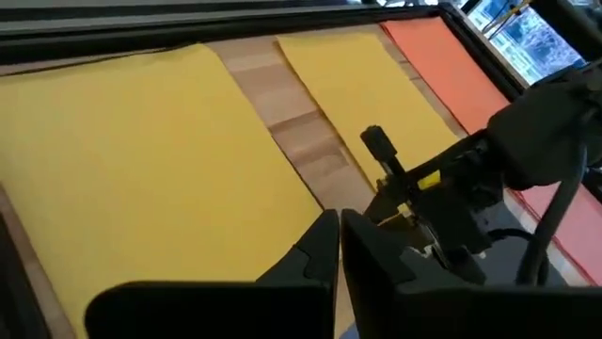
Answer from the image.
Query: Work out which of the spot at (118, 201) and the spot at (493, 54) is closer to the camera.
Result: Of the spot at (118, 201) and the spot at (493, 54), the camera is closer to the spot at (118, 201).
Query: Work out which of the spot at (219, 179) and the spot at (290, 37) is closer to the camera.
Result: Of the spot at (219, 179) and the spot at (290, 37), the camera is closer to the spot at (219, 179).
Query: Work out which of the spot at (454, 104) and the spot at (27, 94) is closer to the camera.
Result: Of the spot at (454, 104) and the spot at (27, 94), the camera is closer to the spot at (27, 94).
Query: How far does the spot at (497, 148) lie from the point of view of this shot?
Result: In this image, the depth of the spot at (497, 148) is roughly 24 centimeters.
